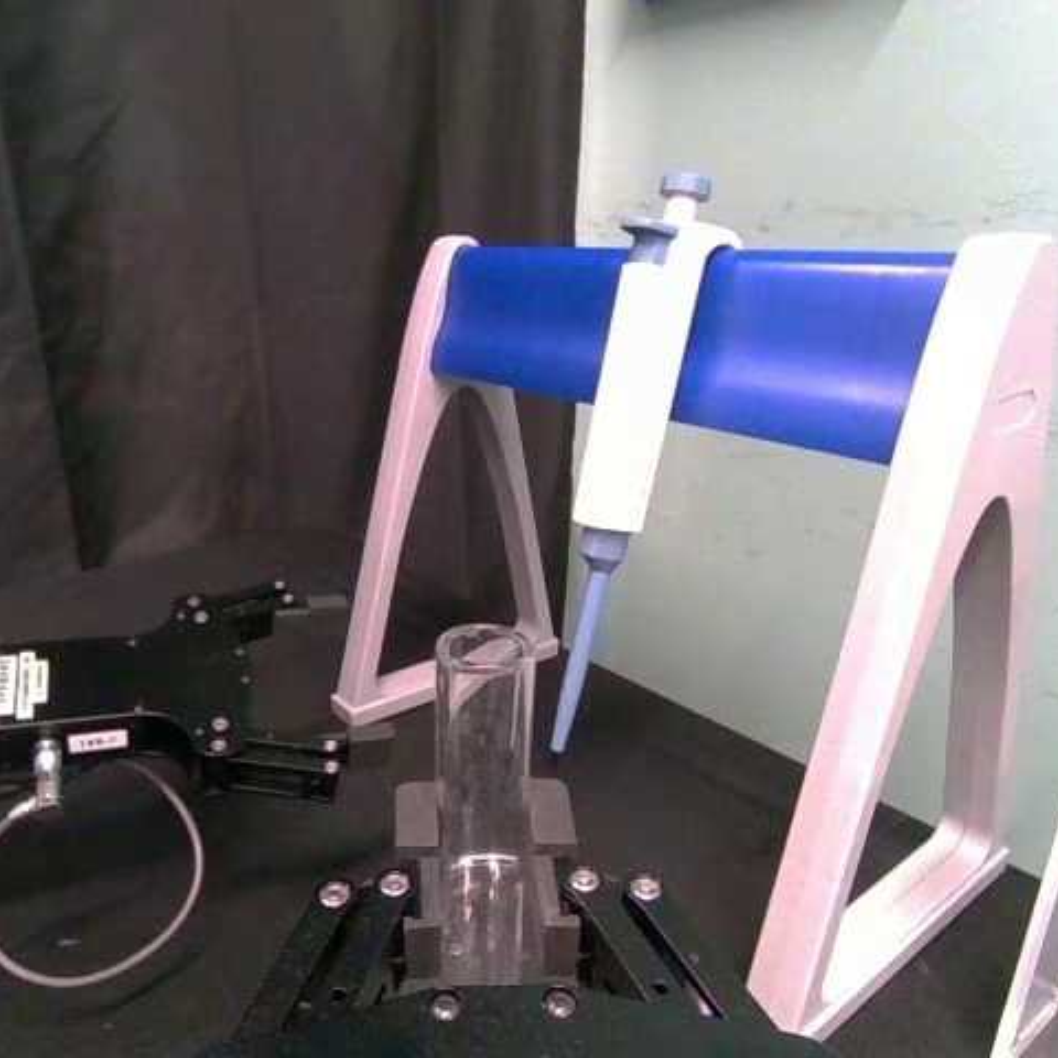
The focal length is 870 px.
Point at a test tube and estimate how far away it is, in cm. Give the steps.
Position in the image: (483, 660)
Opposite edges: (439, 805), (527, 803)
Size in the image = √((527 − 439)² + (805 − 803)²) = 88 px
Actual size ≈ 1.5 cm
Depth = focal length × actual size / size in the image = 870 × 1.5 / 88 = 14.8 cm
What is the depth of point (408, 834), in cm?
14.7
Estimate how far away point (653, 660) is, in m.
0.947
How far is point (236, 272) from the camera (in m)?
0.746
